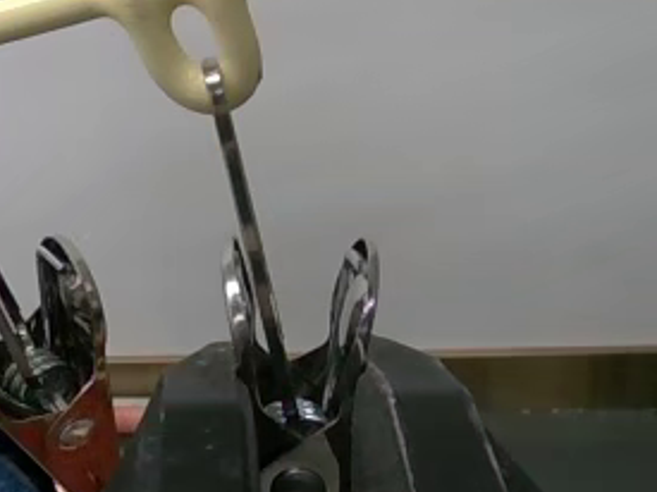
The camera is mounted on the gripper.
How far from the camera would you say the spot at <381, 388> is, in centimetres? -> About 8.6 cm.
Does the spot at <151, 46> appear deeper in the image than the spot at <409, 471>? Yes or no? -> Yes
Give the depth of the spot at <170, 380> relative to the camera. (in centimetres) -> Close to 8.5 cm.
